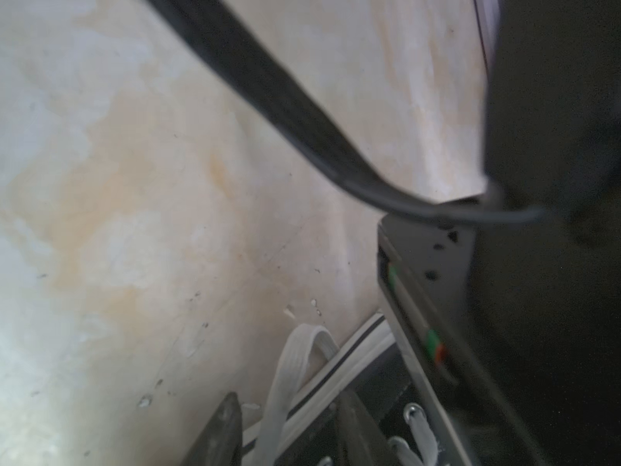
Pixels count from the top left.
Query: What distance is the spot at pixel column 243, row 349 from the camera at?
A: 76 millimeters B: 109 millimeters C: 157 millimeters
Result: B
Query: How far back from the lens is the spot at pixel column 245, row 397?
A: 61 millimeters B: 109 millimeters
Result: B
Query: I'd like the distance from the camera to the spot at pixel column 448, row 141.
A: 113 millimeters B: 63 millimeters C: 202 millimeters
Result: C
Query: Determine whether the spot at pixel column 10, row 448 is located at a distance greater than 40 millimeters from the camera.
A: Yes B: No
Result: A
